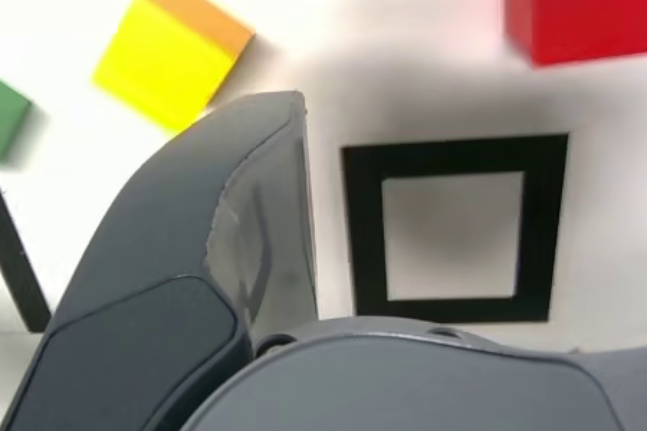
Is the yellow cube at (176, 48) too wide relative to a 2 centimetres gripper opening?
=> yes
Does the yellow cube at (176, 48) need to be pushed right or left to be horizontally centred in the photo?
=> right
